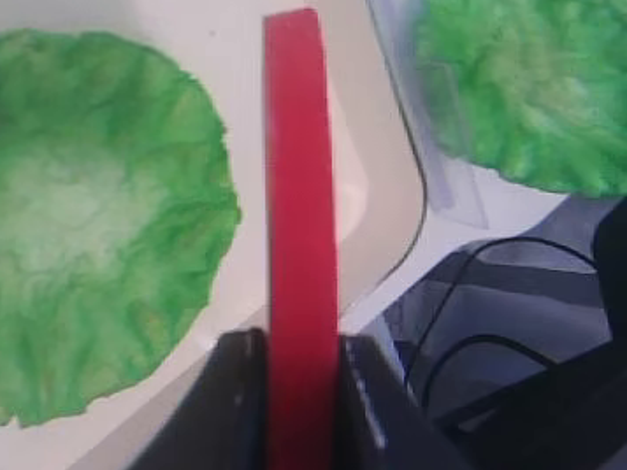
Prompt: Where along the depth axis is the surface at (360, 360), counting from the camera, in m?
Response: Roughly 0.11 m from the viewpoint.

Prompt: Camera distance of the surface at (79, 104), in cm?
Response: Looks like 25 cm.

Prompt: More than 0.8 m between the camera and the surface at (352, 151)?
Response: no

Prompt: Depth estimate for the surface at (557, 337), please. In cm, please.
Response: Its depth is about 91 cm.

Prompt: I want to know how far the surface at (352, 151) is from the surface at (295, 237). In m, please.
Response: Approximately 0.25 m.

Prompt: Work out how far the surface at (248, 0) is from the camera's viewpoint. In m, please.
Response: It's 0.30 m away.

